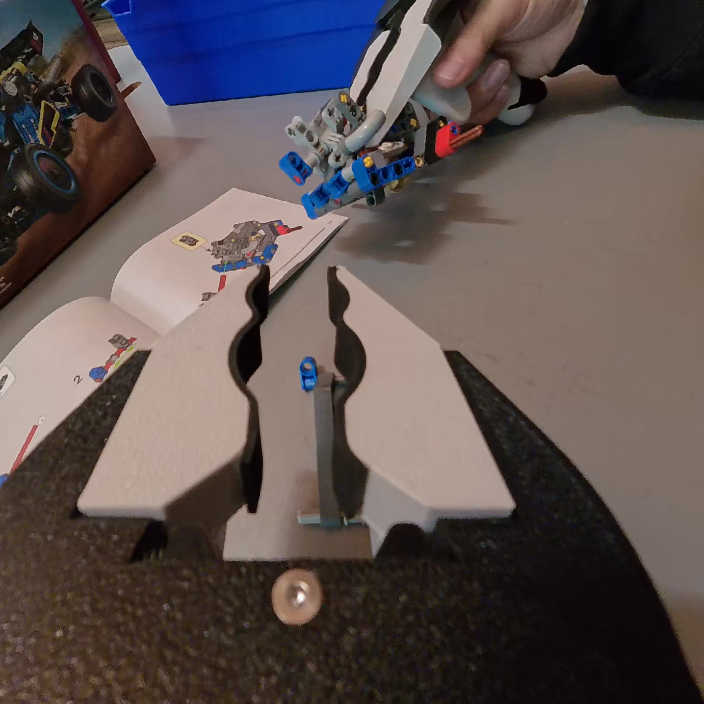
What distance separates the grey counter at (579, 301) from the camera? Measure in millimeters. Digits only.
211

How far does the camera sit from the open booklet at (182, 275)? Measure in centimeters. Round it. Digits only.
24

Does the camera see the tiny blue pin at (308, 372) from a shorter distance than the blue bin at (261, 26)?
Yes

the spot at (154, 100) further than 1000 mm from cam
No

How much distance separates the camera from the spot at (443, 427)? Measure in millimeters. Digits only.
82

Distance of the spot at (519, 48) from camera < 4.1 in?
No

